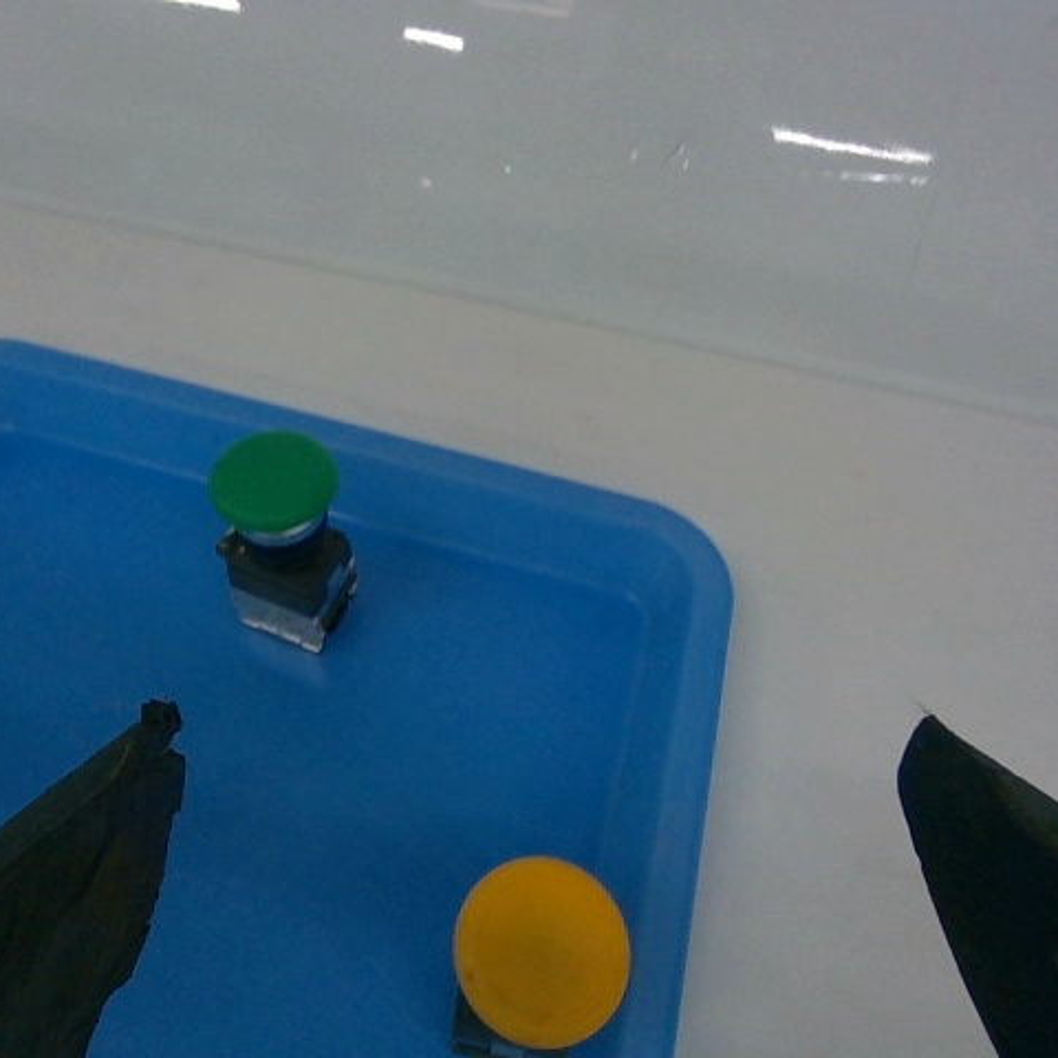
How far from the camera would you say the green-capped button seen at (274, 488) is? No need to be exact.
27 centimeters
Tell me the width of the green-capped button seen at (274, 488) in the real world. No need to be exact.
4 centimeters
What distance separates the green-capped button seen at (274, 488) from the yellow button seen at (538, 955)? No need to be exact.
15 centimeters
